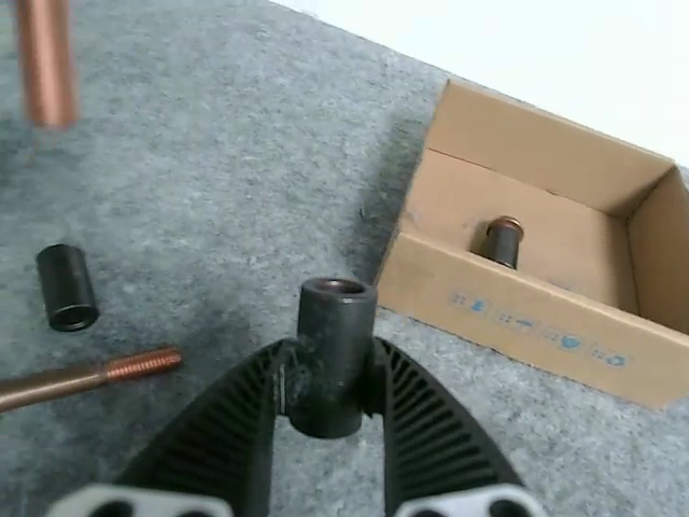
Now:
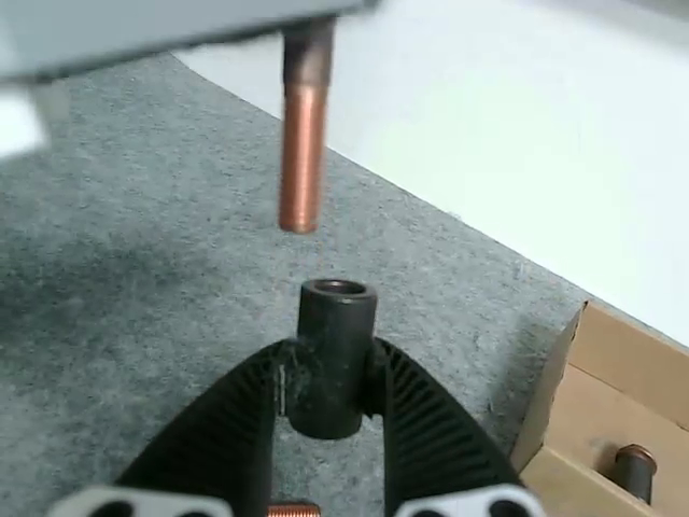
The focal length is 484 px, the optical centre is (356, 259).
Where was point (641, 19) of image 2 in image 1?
out of view
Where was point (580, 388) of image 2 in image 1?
[453, 174]
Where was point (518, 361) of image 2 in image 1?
[390, 160]
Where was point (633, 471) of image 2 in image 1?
[501, 240]
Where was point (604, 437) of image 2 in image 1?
[477, 217]
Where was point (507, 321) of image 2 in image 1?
[377, 122]
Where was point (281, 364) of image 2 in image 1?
on the gripper
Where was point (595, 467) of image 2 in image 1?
[467, 246]
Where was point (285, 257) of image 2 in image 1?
[101, 93]
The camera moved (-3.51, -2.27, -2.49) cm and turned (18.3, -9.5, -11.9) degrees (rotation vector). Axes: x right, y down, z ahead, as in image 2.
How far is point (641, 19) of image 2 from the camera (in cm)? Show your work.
Same point in image 1: out of view, so can't triangulate
Depth by eye ~ 36.1 cm
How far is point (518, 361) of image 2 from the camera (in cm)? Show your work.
Same point in image 1: (390, 160)
Lens distortion: small
Corrected for the turn = (390, 160) rotated by (-18.3, 9.5, 11.9) degrees = (476, 333)
Disparity in x = 476 - 518 = -42 px
Pixels from centre = 476 - 356 = 120 px
Depth = (focal length * move right - pixels from centre * move ahead) / disparity = (484 * (-3.51) - 120 * (-2.49)) / (-42) = (-1698.84 - (-298.8)) / (-42) = -1400.04 / (-42) = 33.3 cm
